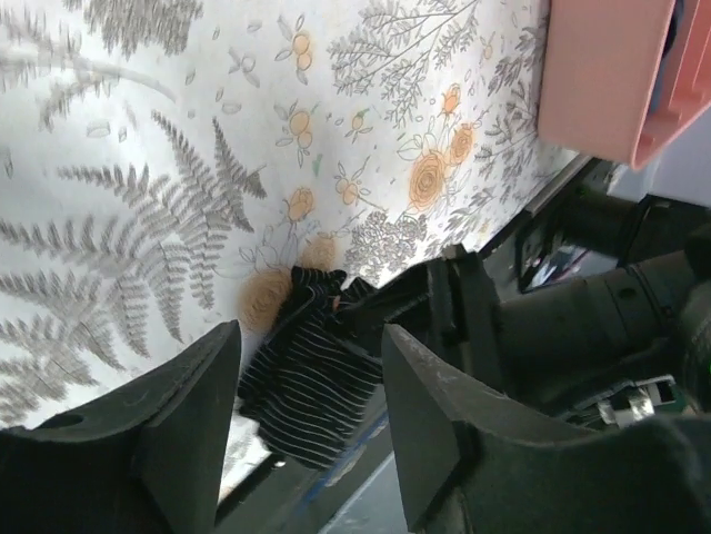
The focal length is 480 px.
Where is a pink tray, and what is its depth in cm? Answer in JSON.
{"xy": [606, 32], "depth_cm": 33.7}
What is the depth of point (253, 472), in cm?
32.5
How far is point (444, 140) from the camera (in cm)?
33.4
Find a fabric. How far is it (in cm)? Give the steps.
Pixel: (308, 383)
Edges: (277, 452), (358, 278)
Size in pixels = sqrt((358 - 277)^2 + (452 - 278)^2) = 192 px
Real size ≈ 11.1 cm
Depth = focal length * real size / size in pixels = 480 * 11.1 / 192 = 27.8 cm
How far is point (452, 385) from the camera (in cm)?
9.3
